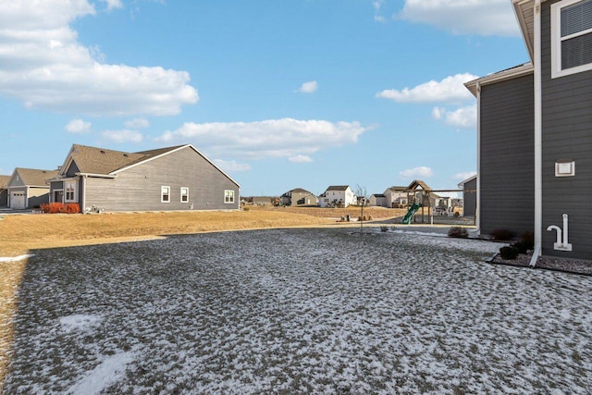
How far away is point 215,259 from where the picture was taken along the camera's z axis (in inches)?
369

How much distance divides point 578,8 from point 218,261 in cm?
1249

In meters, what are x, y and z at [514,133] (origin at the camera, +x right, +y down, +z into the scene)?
(9.33, -2.72, 12.12)

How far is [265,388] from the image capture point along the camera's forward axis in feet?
9.82

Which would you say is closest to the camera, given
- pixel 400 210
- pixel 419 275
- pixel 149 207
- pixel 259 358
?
pixel 259 358

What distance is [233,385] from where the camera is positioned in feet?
9.98

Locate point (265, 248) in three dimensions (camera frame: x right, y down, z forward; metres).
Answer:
(-1.25, 2.05, 11.48)

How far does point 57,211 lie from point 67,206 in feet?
3.20

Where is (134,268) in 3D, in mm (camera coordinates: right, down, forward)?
(-4603, 2031, 8109)

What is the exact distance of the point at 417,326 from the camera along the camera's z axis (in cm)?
435

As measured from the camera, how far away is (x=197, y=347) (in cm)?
380

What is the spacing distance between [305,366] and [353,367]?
56 cm

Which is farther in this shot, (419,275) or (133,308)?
(419,275)

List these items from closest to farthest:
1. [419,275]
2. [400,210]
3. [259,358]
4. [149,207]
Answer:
[259,358] < [419,275] < [149,207] < [400,210]

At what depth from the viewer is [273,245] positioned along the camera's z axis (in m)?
12.2

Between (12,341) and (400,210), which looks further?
(400,210)

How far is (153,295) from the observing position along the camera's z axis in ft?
19.2

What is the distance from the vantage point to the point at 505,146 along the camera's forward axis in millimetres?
12383

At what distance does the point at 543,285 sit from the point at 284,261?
6.35 meters

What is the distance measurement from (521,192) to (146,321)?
14.1m

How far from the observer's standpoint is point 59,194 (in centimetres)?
2684

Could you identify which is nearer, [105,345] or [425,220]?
[105,345]

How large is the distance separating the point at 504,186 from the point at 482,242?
275 centimetres
